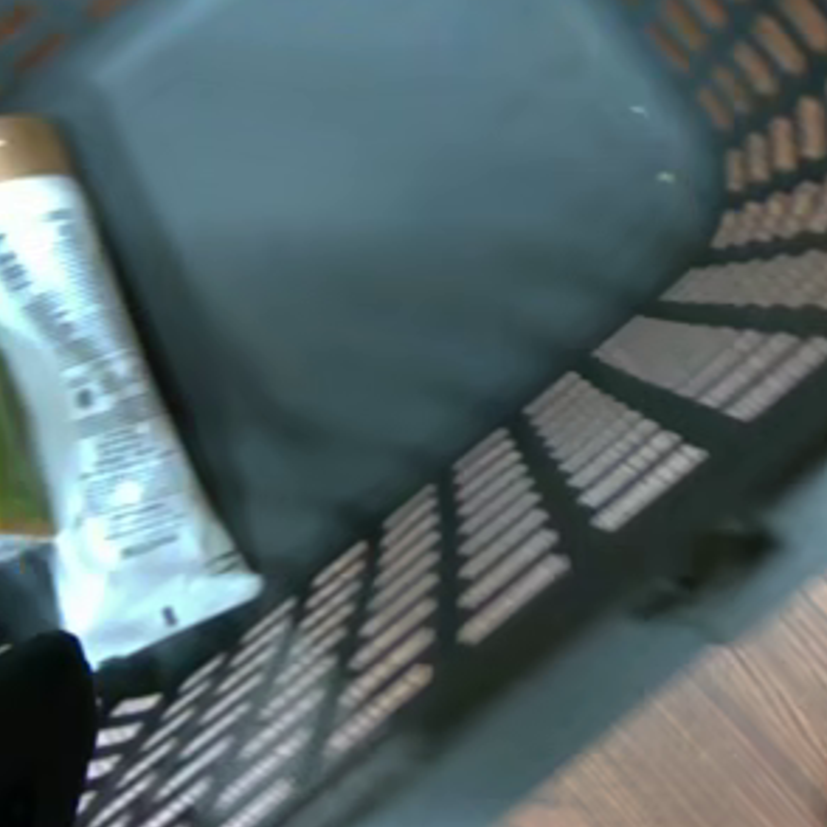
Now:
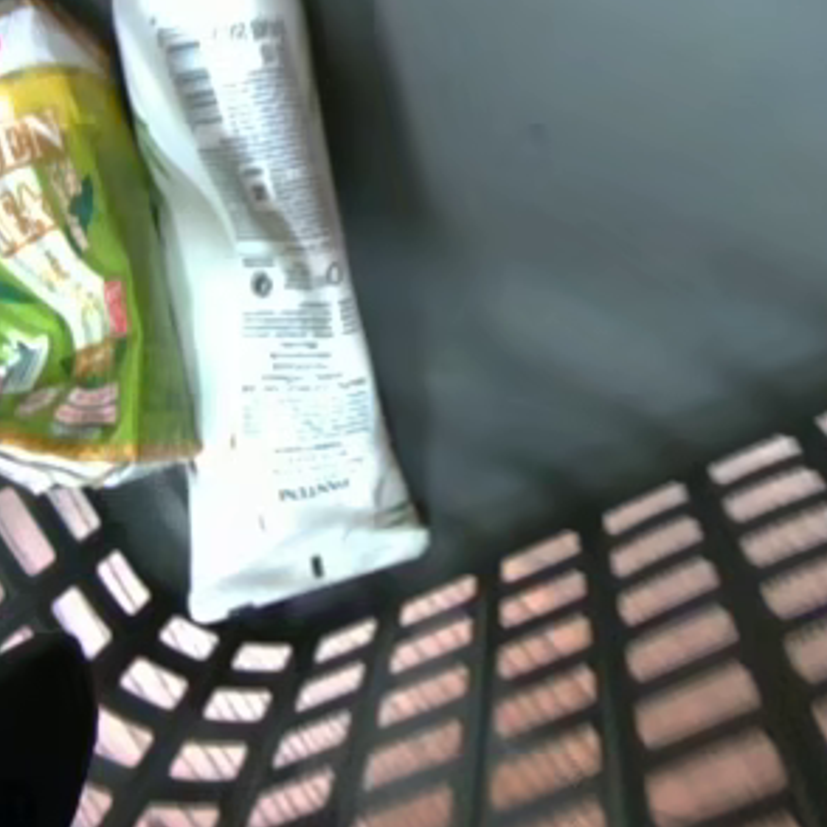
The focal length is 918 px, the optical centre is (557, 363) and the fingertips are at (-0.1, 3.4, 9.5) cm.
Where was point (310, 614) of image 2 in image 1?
[172, 664]
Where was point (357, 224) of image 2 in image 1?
[157, 346]
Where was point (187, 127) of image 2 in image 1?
[8, 294]
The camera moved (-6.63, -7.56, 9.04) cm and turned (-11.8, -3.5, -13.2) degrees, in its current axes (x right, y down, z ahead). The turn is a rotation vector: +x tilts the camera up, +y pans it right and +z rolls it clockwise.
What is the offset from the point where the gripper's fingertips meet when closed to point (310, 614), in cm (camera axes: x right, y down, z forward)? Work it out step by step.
Match in image 1: (172, 664)
Lens distortion: small
Without the rotation = (172, 664) rotated by (11.8, 3.5, 13.2) degrees = (214, 380)
Parallax in y = 380 - 614 = -234 px
Pixels from centre = 380 - 363 = 17 px
Depth = (focal length × move down - pixels from centre × move ahead) / parallax = (918 × (-7.56) - 17 × 9.04) / (-234) = (-6940.08 - 153.68) / (-234) = -7093.76 / (-234) = 30.3 cm
Right of the camera = (x - centre x) × depth / focal length = (310 - 557) × 30.3 / 918 = -8.2 cm
Down from the camera = (y - centre y) × depth / focal length = (614 - 363) × 30.3 / 918 = 8.3 cm
Offset = (right, down, depth) - fingertips = (-8.2, 8.3, 30.3) - (-0.1, 3.4, 9.5) = (-8.1, 4.9, 20.8) cm
Between the fingers? no
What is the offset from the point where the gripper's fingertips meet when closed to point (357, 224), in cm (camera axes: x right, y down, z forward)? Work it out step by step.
Match in image 1: (157, 346)
Lens distortion: small
Without the rotation = (157, 346) rotated by (11.8, 3.5, 13.2) degrees = (245, 71)
Parallax in y = 71 - 224 = -153 px
Pixels from centre = 71 - 363 = -292 px
Depth = (focal length × move down - pixels from centre × move ahead) / parallax = (918 × (-7.56) - (-292) × 9.04) / (-153) = (-6940.08 - (-2639.68)) / (-153) = -4300.4 / (-153) = 28.1 cm
Right of the camera = (x - centre x) × depth / focal length = (357 - 557) × 28.1 / 918 = -6.1 cm
Down from the camera = (y - centre y) × depth / focal length = (224 - 363) × 28.1 / 918 = -4.3 cm
Offset = (right, down, depth) - fingertips = (-6.1, -4.3, 28.1) - (-0.1, 3.4, 9.5) = (-6.0, -7.7, 18.6) cm
Between the fingers? no
